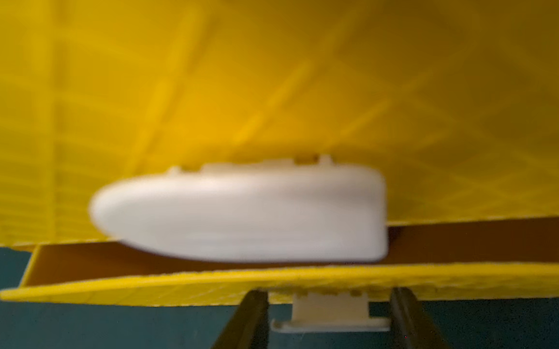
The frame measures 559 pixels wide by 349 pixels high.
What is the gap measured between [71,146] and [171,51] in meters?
0.03

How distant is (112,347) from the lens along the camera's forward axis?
17.2cm

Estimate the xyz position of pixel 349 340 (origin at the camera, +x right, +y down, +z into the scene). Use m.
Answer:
(0.031, 0.064, 0.145)

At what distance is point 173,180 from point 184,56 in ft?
0.08

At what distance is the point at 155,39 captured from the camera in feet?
0.13

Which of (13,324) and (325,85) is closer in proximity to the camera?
(325,85)

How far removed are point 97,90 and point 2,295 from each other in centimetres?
12.3

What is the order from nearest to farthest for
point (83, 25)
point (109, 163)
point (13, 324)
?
point (83, 25)
point (109, 163)
point (13, 324)

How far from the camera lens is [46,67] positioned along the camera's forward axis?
0.04 metres

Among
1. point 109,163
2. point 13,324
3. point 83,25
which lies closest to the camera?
point 83,25

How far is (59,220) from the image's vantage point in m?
0.09

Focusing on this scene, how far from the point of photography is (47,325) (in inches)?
7.29

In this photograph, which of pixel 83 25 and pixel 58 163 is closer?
pixel 83 25

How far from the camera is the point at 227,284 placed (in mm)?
96

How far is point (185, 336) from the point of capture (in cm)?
16.5

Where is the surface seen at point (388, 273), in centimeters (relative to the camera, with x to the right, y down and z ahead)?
(2.6, 2.1, 7.9)

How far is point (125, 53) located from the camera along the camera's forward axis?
0.04 m

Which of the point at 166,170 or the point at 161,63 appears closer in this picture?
the point at 161,63

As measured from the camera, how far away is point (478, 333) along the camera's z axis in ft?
0.43

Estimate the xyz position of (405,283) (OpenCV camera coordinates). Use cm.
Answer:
(3.4, 2.6, 8.8)

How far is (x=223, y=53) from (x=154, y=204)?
3.2 centimetres

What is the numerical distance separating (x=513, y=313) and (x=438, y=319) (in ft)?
0.10
